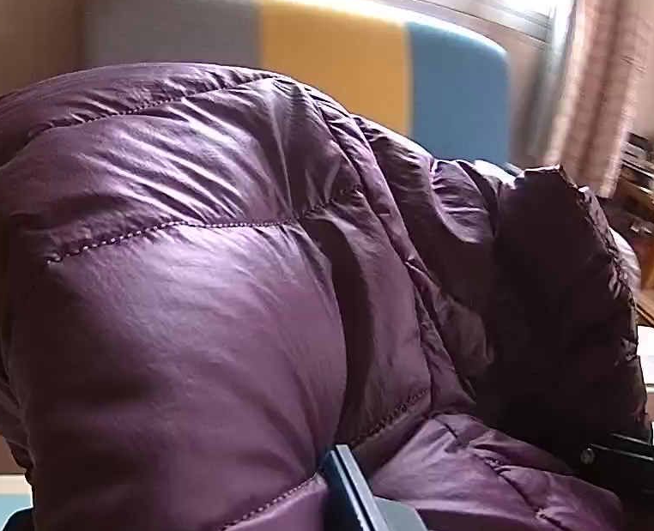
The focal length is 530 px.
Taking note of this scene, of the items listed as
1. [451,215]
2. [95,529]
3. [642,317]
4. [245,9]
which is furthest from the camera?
[642,317]

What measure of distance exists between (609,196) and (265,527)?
6.443 ft

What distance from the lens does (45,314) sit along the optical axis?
79mm

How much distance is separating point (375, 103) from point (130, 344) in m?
1.210

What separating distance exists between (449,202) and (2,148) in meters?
0.161

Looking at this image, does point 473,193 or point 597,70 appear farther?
point 597,70

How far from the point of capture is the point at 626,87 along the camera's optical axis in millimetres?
1516

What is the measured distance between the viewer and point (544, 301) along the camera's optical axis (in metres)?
0.217

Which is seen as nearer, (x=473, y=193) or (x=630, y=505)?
(x=630, y=505)

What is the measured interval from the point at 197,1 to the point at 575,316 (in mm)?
1040

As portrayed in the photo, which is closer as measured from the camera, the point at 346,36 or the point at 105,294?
the point at 105,294

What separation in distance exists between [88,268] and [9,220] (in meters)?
0.021

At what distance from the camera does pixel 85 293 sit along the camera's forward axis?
82 mm

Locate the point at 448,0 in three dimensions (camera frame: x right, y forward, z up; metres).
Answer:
(0.430, 1.527, 0.852)

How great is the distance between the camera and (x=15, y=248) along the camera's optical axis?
0.278 ft

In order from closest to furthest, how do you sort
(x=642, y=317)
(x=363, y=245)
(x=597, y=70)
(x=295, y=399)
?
(x=295, y=399) < (x=363, y=245) < (x=642, y=317) < (x=597, y=70)

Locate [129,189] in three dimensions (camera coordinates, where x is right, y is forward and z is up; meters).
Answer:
(-0.040, 0.102, 0.016)

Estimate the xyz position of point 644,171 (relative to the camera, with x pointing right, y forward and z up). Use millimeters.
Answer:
(1239, 1743, 386)

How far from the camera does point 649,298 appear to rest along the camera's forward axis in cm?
140.2

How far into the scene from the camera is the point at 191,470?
0.240 ft

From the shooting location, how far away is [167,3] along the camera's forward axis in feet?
3.189

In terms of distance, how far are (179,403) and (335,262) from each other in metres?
0.077

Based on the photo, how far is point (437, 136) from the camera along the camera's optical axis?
132.0 centimetres
